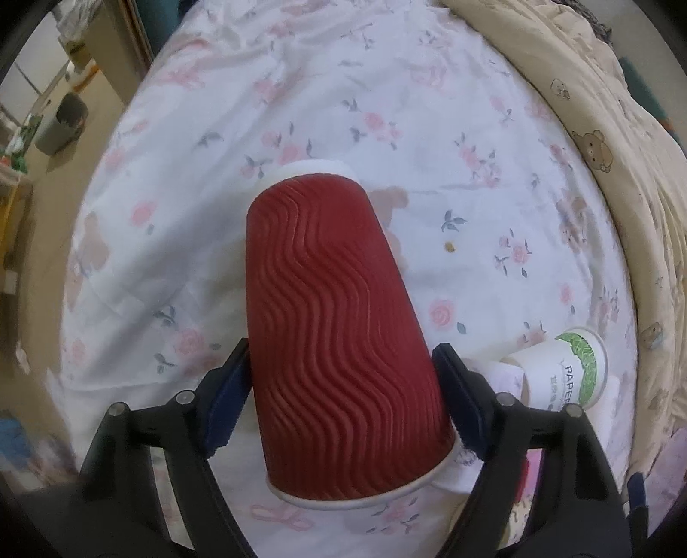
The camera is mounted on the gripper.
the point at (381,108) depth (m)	0.177
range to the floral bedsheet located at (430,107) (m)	0.188
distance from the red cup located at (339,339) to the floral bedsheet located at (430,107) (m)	0.210
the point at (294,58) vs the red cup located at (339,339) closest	red cup located at (339,339)
